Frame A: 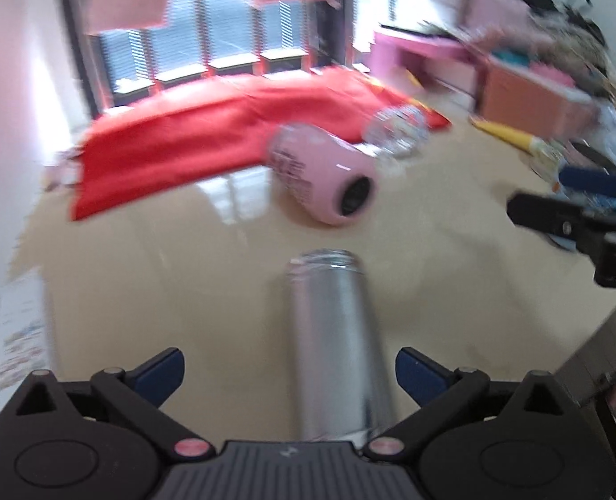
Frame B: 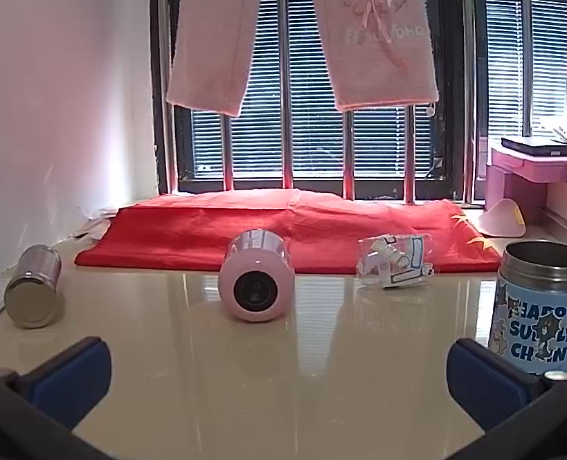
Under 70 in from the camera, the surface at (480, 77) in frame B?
yes
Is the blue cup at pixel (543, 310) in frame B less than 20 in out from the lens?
yes
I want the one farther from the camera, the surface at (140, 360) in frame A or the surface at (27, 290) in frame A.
The surface at (27, 290) in frame A is further away.
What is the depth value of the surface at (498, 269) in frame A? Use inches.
It's roughly 11.7 in from the lens.
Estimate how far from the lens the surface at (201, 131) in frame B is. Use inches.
Roughly 46.4 in from the viewpoint.
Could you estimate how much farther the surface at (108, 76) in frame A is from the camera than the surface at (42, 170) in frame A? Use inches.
About 6.2 in.
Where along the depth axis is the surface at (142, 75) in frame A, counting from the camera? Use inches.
26.5 in or so.
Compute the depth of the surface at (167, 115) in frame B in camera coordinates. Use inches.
44.9 in or so.
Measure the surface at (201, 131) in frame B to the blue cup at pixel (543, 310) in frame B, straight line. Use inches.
approx 37.9 in
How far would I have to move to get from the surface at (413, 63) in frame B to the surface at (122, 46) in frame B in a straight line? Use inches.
Roughly 26.7 in.
